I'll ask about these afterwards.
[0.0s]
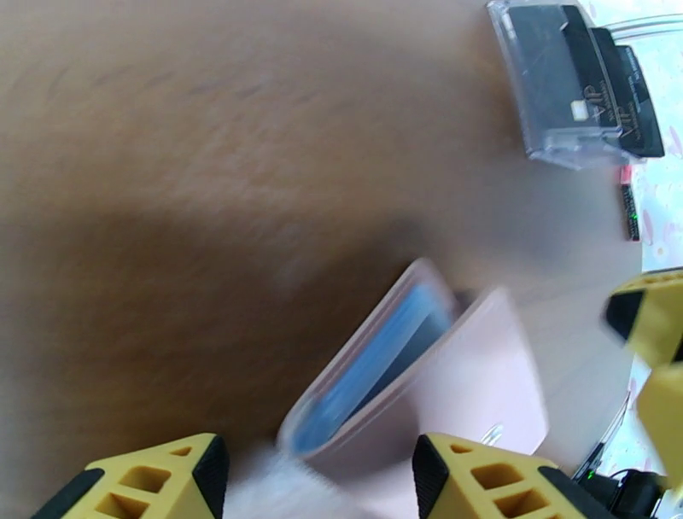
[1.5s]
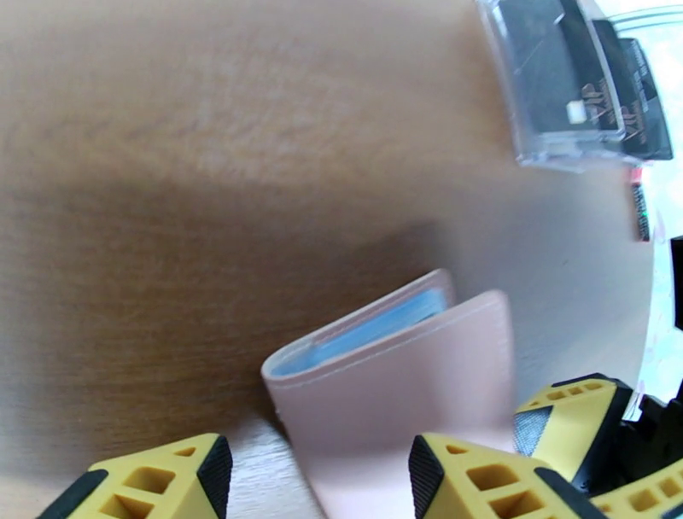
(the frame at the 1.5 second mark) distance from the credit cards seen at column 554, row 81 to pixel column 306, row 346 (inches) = 6.9
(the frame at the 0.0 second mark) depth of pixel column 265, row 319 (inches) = 3.8
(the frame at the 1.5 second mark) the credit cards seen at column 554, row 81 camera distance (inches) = 5.4
